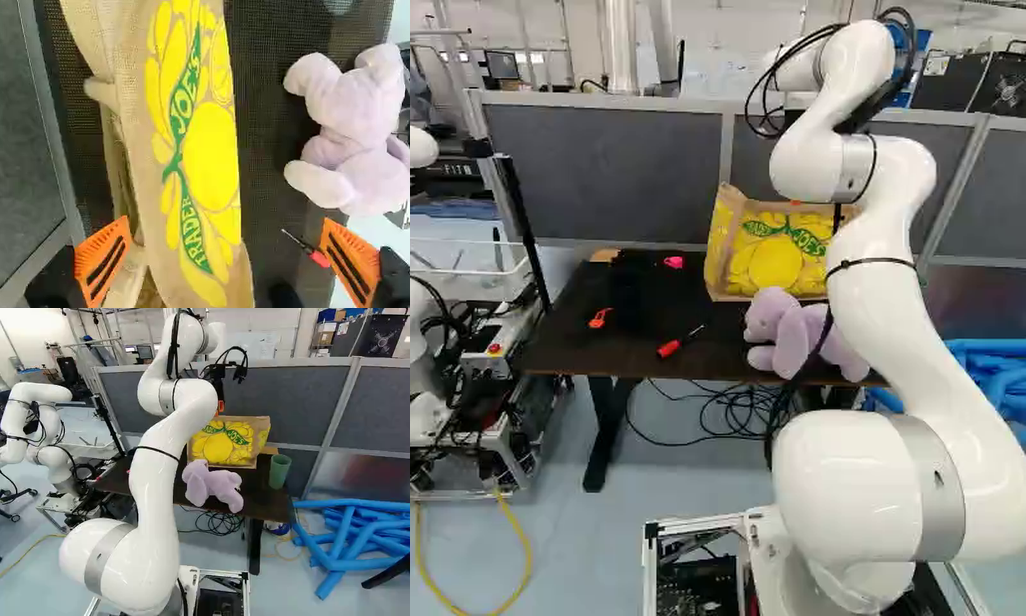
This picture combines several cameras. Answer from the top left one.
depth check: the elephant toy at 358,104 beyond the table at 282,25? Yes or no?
no
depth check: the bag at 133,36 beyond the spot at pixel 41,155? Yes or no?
no
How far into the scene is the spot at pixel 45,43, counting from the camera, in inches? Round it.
Estimated at 17 inches.
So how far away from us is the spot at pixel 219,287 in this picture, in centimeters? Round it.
Estimated at 28 centimeters.
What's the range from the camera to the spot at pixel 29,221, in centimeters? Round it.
Estimated at 38 centimeters.
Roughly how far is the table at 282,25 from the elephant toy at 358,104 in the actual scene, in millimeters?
Looks like 197 millimeters.
